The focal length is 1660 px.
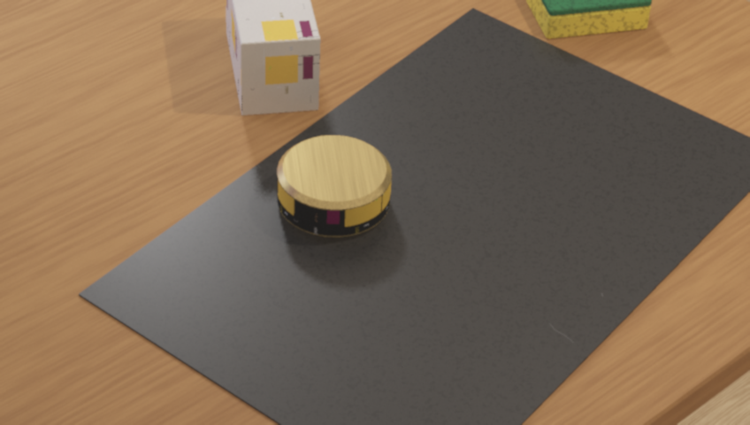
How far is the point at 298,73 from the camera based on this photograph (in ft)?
4.31

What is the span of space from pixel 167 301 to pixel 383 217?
0.581ft

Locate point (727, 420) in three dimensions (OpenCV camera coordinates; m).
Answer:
(0.438, 0.258, 2.062)

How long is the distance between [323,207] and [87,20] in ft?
1.13

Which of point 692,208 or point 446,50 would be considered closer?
point 692,208

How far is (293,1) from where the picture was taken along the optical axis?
4.370ft

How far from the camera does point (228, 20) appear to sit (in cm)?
138.3

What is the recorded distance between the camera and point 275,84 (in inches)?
51.84

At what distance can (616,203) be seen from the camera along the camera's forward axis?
4.160 feet

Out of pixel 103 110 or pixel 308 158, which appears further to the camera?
pixel 103 110

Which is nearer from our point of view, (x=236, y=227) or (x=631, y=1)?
(x=236, y=227)

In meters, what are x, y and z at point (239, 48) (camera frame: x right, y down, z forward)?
(-0.107, -0.129, 1.304)

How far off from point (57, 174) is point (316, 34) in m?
0.23

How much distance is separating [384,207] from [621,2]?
1.092 ft

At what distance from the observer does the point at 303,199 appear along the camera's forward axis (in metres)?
1.21

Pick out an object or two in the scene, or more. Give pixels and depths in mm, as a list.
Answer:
- can (333,186): 1214 mm

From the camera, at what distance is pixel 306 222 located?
47.86 inches

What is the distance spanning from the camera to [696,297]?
1.20m
